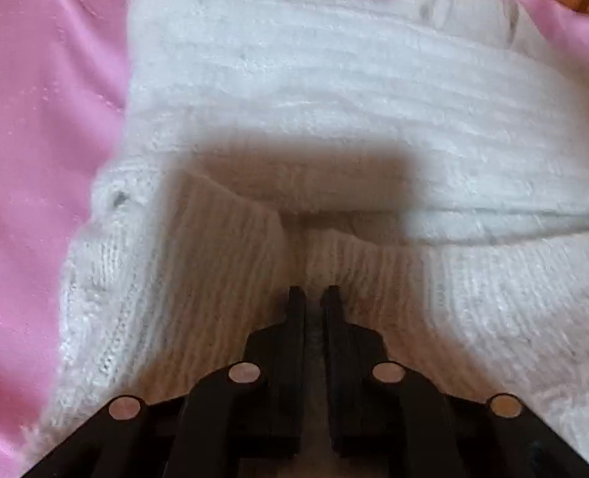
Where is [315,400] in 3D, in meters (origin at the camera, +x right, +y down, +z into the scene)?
(0.005, 0.041, 0.092)

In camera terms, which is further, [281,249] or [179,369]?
[281,249]

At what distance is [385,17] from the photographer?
0.184 metres

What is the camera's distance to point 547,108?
0.177m

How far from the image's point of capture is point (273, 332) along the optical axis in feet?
0.317

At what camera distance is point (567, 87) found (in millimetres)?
200

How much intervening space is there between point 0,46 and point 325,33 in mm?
225

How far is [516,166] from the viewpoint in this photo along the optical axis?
14.8 cm

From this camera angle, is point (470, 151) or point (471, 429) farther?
point (470, 151)

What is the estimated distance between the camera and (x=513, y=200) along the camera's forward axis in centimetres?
14.3

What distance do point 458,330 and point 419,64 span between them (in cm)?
13.2

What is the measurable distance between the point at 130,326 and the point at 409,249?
94 millimetres

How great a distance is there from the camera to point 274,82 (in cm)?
15.7

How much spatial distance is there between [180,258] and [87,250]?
35mm

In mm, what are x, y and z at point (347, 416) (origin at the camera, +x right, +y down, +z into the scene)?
(11, 36, 73)

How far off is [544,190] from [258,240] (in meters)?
0.128

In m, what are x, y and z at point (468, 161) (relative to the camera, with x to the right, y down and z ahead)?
(0.072, -0.031, 0.145)

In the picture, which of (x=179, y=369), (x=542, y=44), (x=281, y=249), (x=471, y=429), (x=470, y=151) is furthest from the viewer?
(x=542, y=44)

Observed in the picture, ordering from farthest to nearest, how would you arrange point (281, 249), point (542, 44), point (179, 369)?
point (542, 44) > point (281, 249) > point (179, 369)

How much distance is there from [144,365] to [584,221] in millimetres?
195

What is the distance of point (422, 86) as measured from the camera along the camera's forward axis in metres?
0.165

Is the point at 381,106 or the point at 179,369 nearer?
the point at 179,369

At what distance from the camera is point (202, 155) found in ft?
0.438
